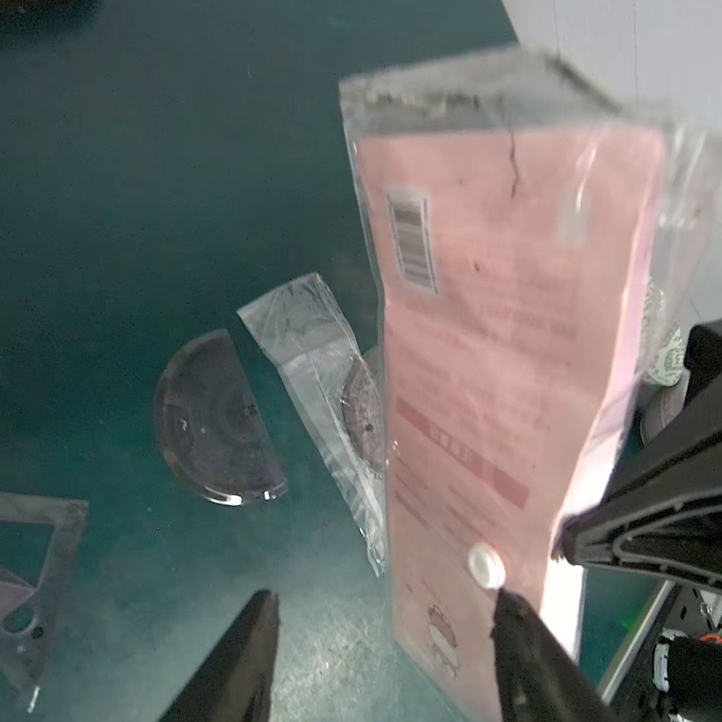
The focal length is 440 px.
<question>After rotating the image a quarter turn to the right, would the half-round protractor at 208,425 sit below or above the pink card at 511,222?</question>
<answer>above</answer>
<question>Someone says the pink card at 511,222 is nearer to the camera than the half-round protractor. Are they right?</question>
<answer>yes</answer>
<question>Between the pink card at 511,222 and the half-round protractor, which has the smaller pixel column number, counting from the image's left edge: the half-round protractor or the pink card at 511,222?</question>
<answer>the half-round protractor</answer>
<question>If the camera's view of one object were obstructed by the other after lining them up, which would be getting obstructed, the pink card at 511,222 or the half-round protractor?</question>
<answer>the half-round protractor</answer>
